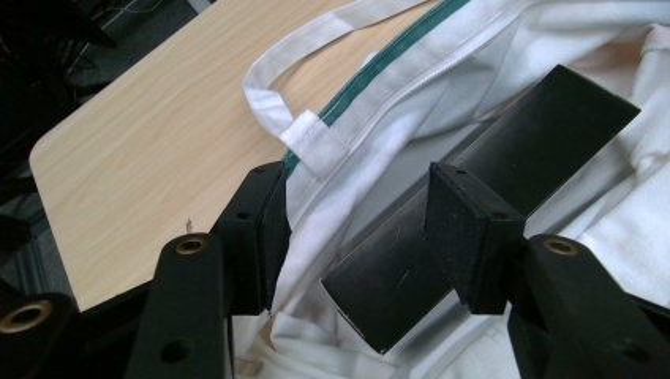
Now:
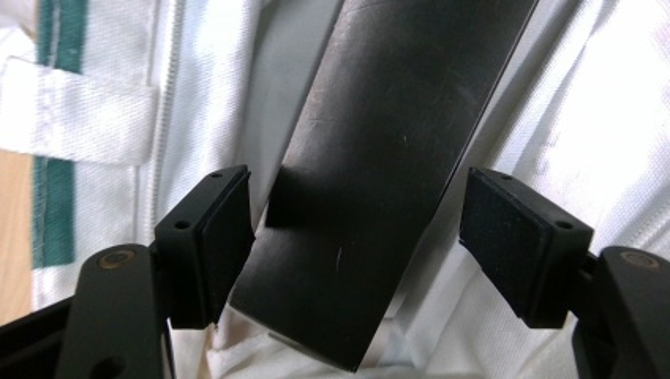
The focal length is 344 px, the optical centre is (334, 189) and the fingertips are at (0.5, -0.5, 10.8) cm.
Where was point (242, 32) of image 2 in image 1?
[397, 146]
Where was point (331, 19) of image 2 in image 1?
[445, 155]
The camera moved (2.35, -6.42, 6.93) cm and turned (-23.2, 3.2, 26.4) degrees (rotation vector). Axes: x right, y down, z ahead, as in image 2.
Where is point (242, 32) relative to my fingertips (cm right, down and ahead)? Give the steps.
In image 1: (397, 146)
Lens distortion: small
Corrected for the turn = (397, 146) rotated by (23.2, -3.2, -26.4) degrees = (321, -30)
Disparity in x = 321 - 242 = 79 px
Pixels from centre = 321 - 334 = -13 px
Depth = (focal length · move right - pixels from centre · move ahead) / disparity = (344 · 2.35 - (-13) · 6.93) / 79 = (808.4 - (-90.09)) / 79 = 898.49 / 79 = 11.4 cm
Right of the camera = (x - centre x) · depth / focal length = (242 - 334) · 11.4 / 344 = -3.0 cm
Down from the camera = (y - centre y) · depth / focal length = (32 - 189) · 11.4 / 344 = -5.2 cm
From the fingertips = (right, down, depth) - fingertips = (-3.0, -5.2, 11.4) - (0.5, -0.5, 10.8) = (-3.5, -4.7, 0.6) cm
Between the fingers? no
